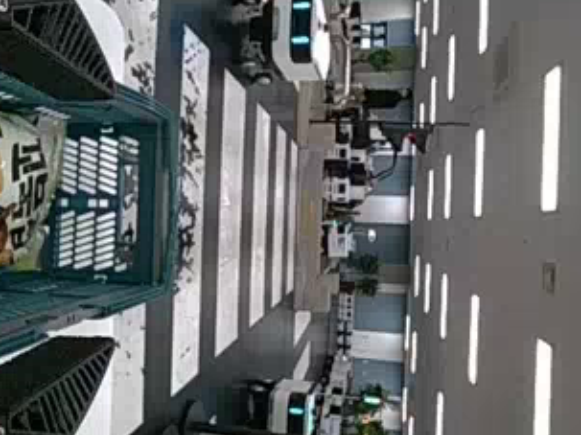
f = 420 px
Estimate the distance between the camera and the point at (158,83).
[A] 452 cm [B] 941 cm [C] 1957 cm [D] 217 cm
[D] 217 cm
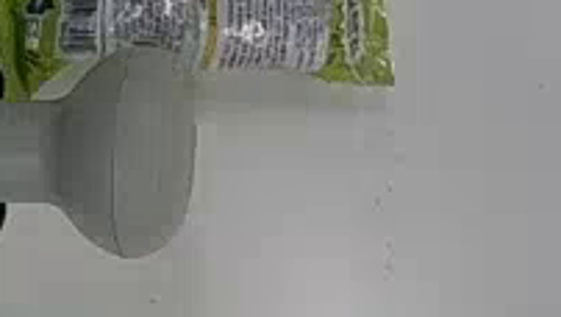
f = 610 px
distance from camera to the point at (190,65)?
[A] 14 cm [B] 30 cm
[B] 30 cm
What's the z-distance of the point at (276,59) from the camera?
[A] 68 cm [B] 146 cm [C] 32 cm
[C] 32 cm
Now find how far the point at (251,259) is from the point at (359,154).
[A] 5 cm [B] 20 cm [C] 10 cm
[C] 10 cm
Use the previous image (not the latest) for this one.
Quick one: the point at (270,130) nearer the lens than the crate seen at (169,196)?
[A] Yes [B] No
[B] No
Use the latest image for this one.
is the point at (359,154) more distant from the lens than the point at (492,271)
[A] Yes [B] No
[B] No
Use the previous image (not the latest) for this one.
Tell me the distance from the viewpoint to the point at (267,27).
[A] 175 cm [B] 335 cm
[B] 335 cm
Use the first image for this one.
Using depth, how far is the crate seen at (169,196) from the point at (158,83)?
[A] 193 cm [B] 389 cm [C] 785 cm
[A] 193 cm
